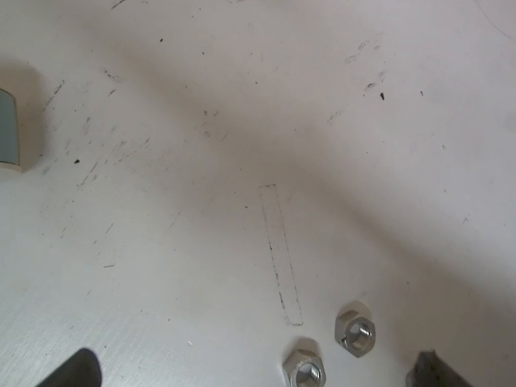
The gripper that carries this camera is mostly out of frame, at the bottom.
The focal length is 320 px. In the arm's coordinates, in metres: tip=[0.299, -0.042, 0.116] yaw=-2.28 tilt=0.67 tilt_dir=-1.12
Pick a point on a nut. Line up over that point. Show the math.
Nut: pixel (303, 369)
Spot straight below the gripper: (201, 303)
Gap right in the image: about 0.065 m
Gap up in the image: about -0.042 m
Image right, in the arm's axes = (cos(yaw), sin(yaw)) = (cos(-2.28), sin(-2.28)) = (-0.651, -0.759)
Image up, in the arm's axes = (-sin(yaw), cos(yaw)) = (0.759, -0.651)
Move = gap right * image right + gap up * image up = 0.065 * (-0.651, -0.759) + (-0.042) * (0.759, -0.651) = (-0.074, -0.022) m
New position = tip + move = (0.299, -0.042) + (-0.074, -0.022) = (0.225, -0.064) m
Length of the move = sqrt((-0.074)^2 + (-0.022)^2) = 0.077 m
Already lined up (within 0.02 m)? 0.077 >= 0.02, so no
